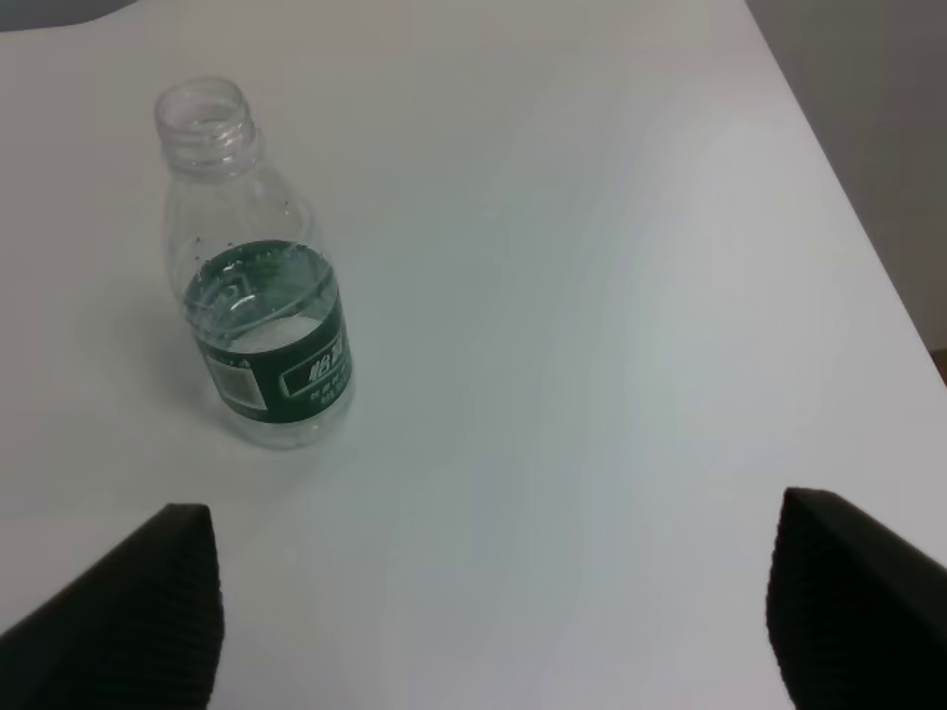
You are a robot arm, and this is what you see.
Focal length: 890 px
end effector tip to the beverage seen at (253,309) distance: 22.6 centimetres
